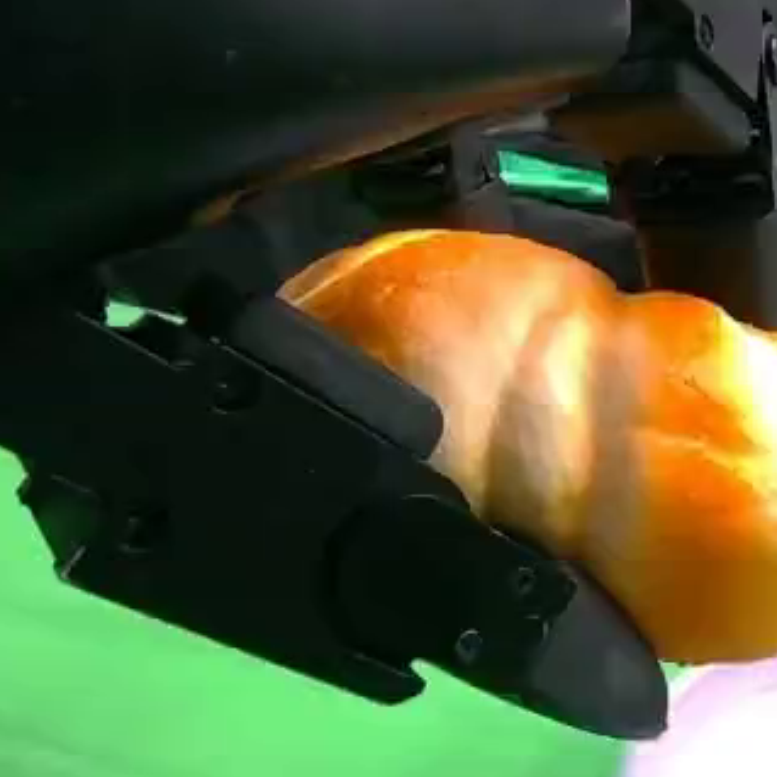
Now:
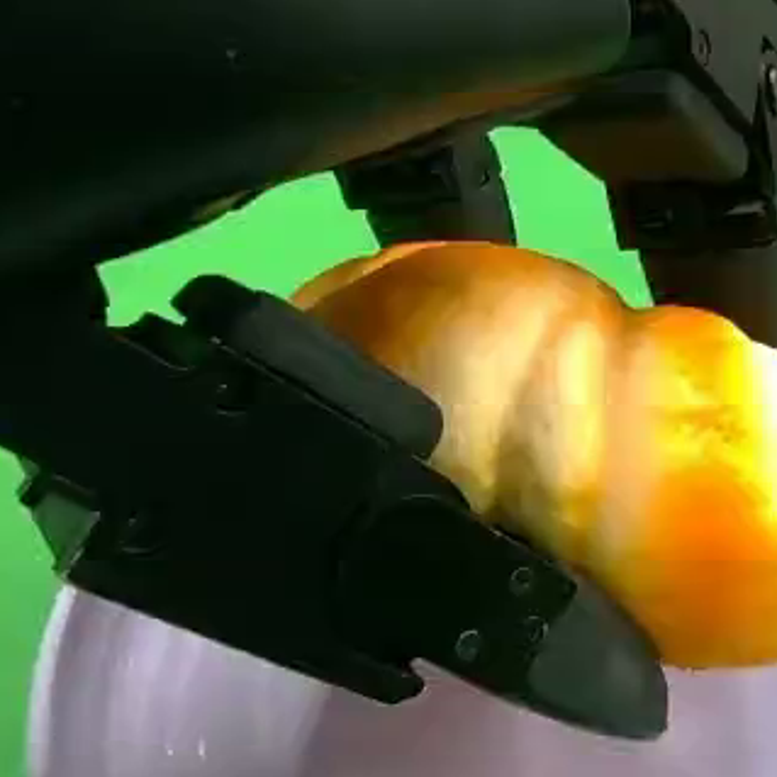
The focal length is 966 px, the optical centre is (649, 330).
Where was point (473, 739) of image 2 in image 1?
out of view
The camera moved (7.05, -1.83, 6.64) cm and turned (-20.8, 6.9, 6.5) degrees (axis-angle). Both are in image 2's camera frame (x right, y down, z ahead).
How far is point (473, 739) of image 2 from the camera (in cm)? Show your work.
Match in image 1: out of view, so can't triangulate
Depth by eye ~ 17.2 cm
